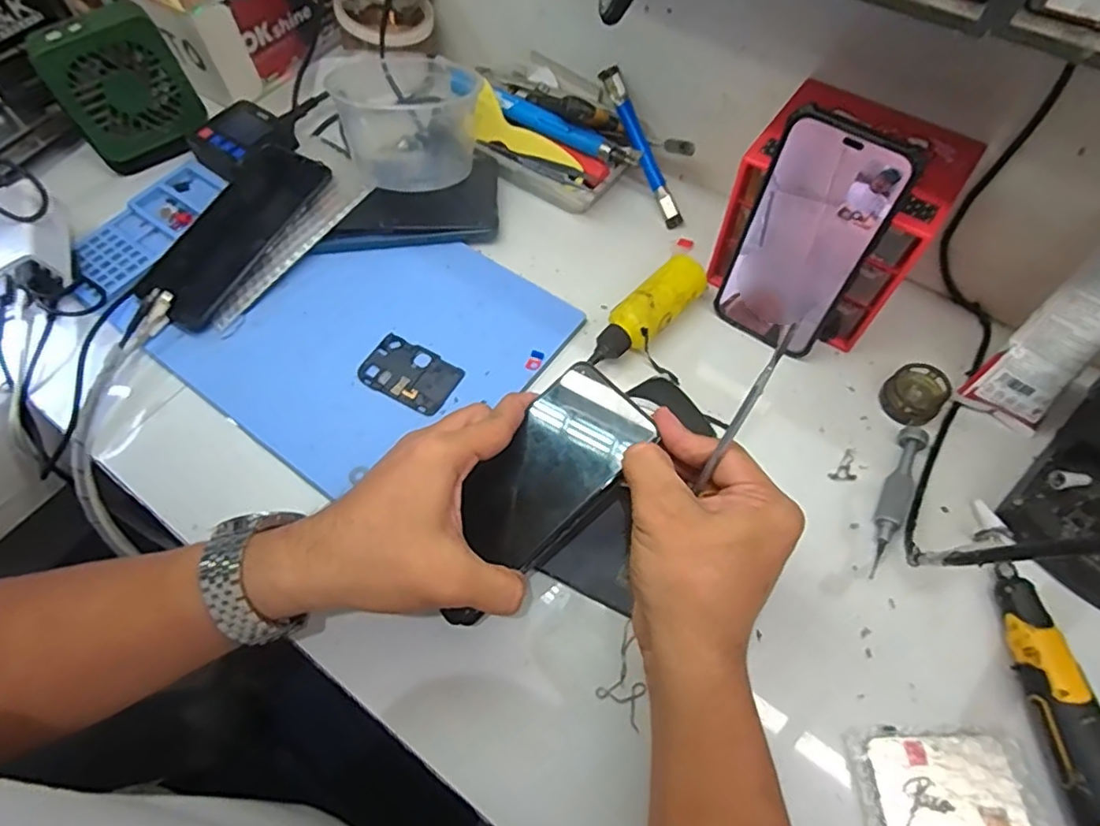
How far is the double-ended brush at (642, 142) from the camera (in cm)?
51.6
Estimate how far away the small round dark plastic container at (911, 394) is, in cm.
43.3
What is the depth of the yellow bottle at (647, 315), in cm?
46.0
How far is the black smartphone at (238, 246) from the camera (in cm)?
49.0
